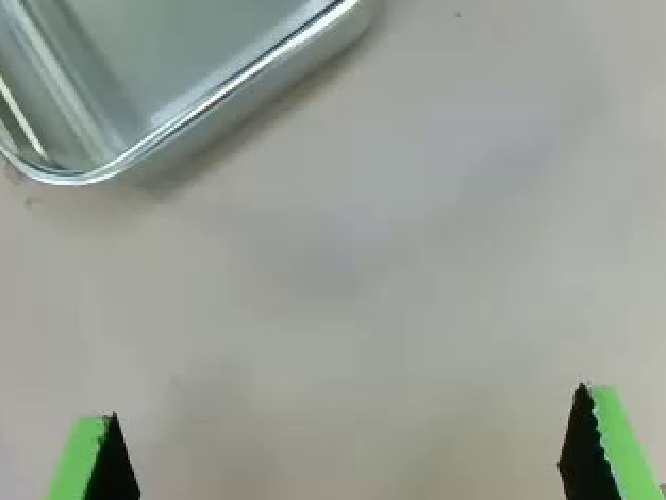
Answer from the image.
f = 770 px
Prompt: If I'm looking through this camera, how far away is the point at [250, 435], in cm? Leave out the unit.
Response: 24.0

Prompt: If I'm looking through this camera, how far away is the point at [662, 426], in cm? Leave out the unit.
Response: 22.5

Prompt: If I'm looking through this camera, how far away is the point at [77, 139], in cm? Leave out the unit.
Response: 24.8

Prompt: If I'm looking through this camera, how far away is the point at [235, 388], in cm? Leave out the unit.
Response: 24.1

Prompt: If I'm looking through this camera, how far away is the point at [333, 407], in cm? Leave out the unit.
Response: 23.7

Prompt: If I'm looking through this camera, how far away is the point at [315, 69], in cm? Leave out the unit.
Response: 23.7

